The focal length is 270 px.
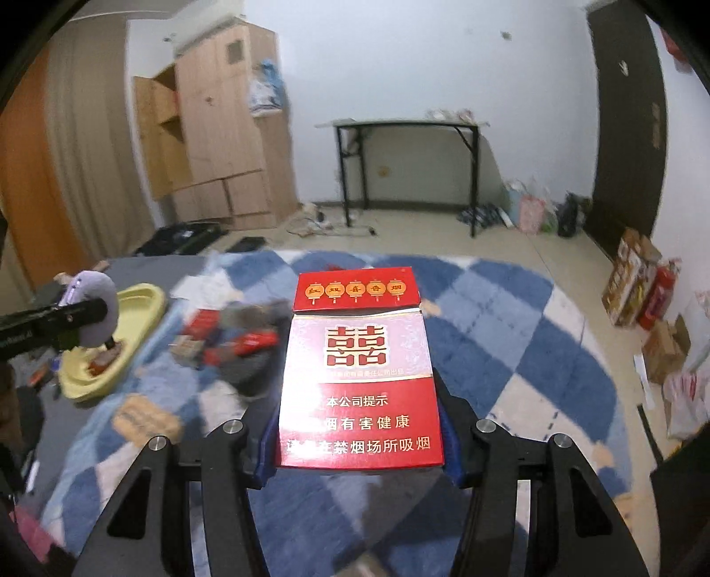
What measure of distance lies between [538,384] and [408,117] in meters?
1.984

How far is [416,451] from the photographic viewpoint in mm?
77

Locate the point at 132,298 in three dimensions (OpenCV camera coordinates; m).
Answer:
(-0.470, -0.008, 0.422)

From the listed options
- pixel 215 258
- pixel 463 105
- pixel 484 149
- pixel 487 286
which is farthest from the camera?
pixel 484 149

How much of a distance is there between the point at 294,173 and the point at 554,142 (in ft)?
6.948

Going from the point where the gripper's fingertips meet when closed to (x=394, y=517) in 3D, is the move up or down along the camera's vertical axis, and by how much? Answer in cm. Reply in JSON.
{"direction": "down", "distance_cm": 12.5}

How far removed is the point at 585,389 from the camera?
19.4 cm

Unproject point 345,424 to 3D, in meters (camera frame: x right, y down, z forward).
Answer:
(-0.005, 0.041, 0.084)

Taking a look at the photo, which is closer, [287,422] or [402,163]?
[287,422]

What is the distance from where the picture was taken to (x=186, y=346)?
30.4 centimetres

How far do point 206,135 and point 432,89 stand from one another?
1706mm

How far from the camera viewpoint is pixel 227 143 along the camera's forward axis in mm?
1587

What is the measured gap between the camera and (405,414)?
86 mm

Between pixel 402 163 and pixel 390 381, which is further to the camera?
pixel 402 163

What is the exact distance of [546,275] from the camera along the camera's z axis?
3.932ft

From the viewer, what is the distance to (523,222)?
1580 millimetres

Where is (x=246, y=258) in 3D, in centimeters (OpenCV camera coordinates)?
(-22.0, -8.5, 49.8)

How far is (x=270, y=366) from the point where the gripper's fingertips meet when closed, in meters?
0.142

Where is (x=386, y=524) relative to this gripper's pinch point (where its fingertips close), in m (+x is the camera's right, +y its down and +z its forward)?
(0.019, 0.129, 0.024)

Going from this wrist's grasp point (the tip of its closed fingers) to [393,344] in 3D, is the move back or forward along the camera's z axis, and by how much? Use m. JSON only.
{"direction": "back", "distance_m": 0.026}

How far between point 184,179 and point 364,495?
9.138 feet

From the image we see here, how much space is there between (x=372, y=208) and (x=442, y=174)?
62.6 cm

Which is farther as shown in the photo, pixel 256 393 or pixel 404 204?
pixel 404 204

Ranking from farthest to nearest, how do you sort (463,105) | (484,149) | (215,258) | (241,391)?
(484,149), (463,105), (215,258), (241,391)

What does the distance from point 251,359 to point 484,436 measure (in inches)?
8.53

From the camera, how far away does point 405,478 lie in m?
0.181

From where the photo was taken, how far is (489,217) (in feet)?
5.536
